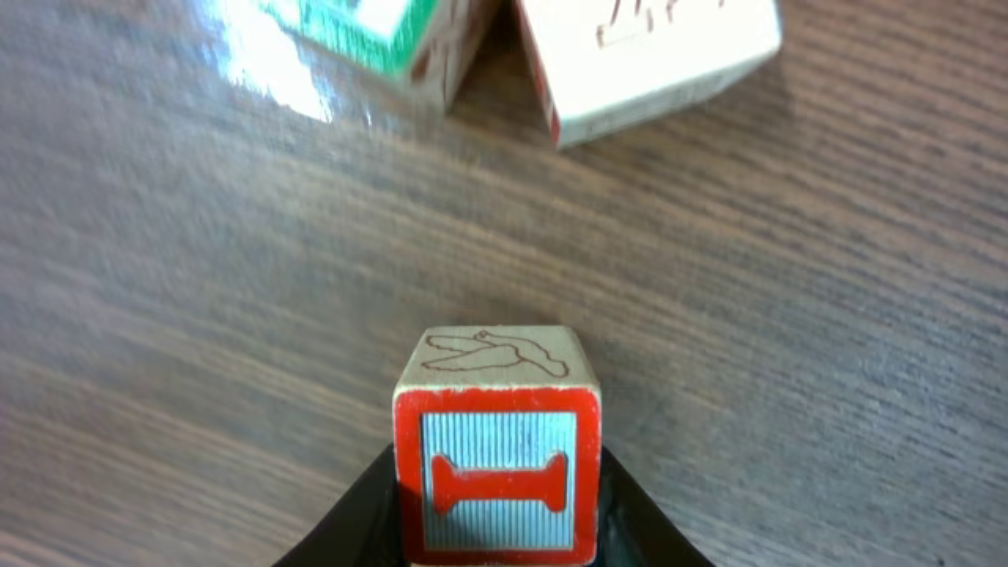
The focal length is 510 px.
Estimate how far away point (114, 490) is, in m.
0.117
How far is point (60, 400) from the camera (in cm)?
11.4
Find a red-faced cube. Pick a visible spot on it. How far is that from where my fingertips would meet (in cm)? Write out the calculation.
Where the fingertips would meet: at (498, 469), depth ≈ 9.5 cm
Red-faced cube: at (498, 400), depth ≈ 7.1 cm
Ahead = object depth − fingertip depth = 7.1 − 9.5 = -2.4 cm
Right of the fingertips ≈ 0.0 cm
Down from the fingertips ≈ -1.8 cm
Straight-line distance = √(ahead² + right² + down²) = √((-2.4)² + 0.0² + (-1.8)²) = 3.0 cm
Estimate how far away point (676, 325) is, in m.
0.101
